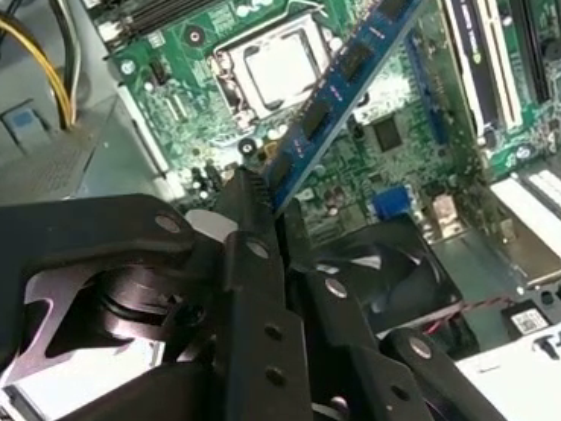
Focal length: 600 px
For this image, determine the depth of the ram @ column 370, row 43. No need to be exact. Reply in plain English. I'd say 0.16 m.
For this image, determine the depth of the CPU @ column 277, row 66. No need to be exact. Reply in plain English. I'd say 0.36 m.
For this image, determine the depth of the point at column 215, row 148. No need to be exact. Reply in plain English. I'd say 0.38 m.
For this image, determine the depth of the point at column 272, row 405. No need to be exact. Reply in plain English. I'd say 0.08 m.
For this image, determine the depth of the point at column 242, row 73. No need to be exact. Reply in plain English. I'd say 0.36 m.
